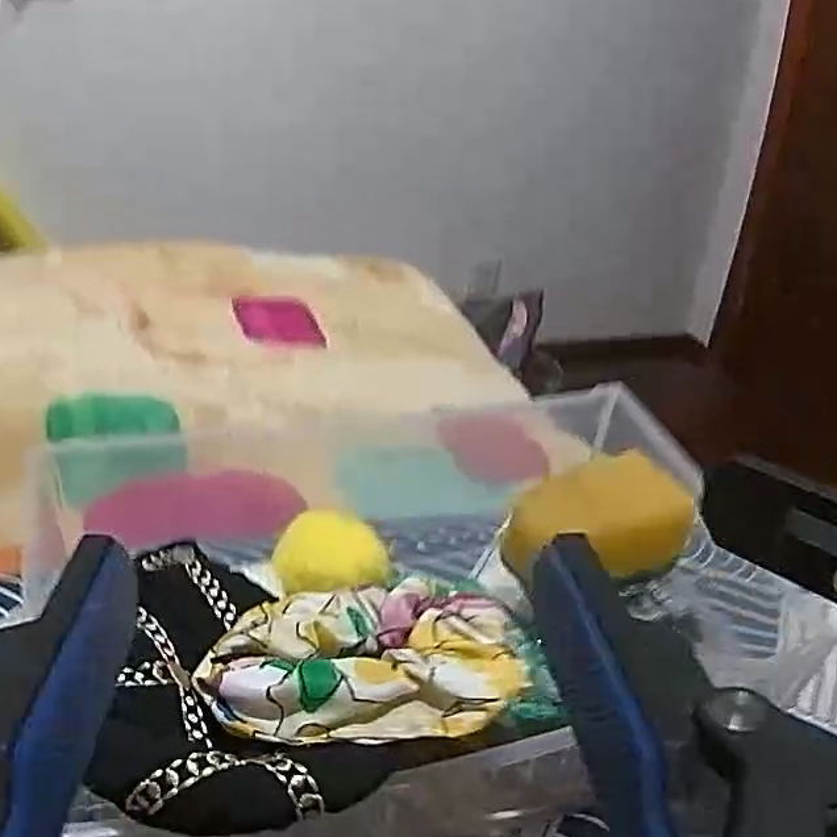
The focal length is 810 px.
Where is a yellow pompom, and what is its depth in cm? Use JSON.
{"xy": [330, 550], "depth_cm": 30.5}
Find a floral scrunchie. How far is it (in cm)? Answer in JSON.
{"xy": [377, 669], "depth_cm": 18.7}
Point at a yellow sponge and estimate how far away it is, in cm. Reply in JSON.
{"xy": [600, 504], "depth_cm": 26.2}
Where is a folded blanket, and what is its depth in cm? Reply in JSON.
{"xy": [140, 350], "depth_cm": 69.3}
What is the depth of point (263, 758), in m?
0.168
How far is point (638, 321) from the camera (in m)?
2.307
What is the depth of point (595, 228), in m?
2.079
